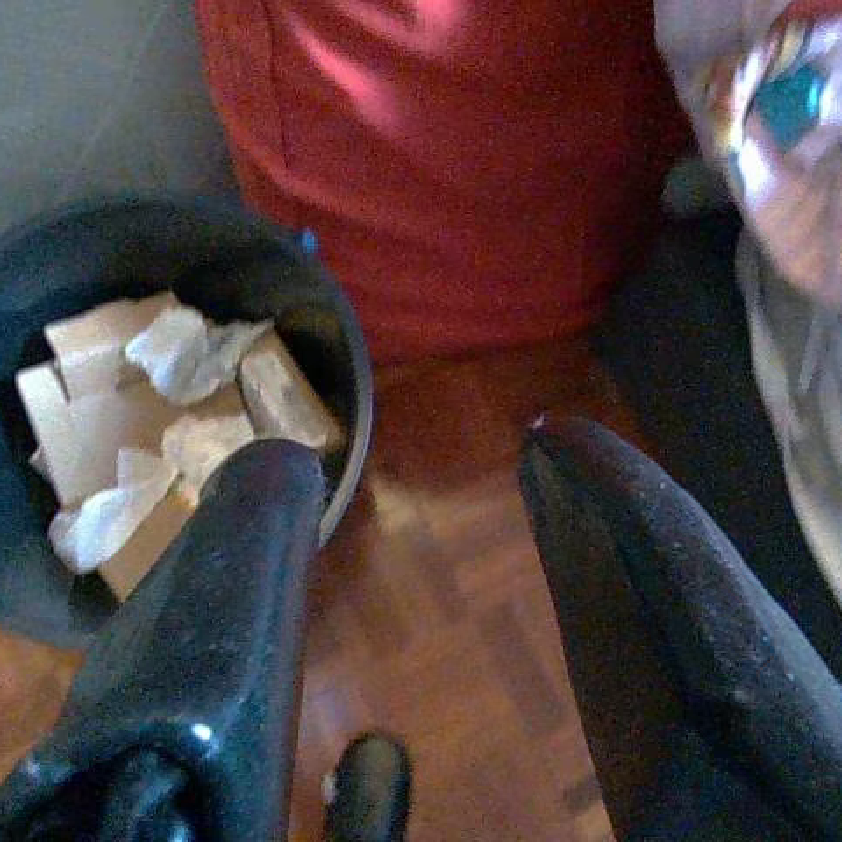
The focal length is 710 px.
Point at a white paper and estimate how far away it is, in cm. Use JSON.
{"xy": [86, 535], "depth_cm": 51.0}
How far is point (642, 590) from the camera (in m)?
0.065
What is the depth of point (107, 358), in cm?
54.0
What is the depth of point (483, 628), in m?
0.681
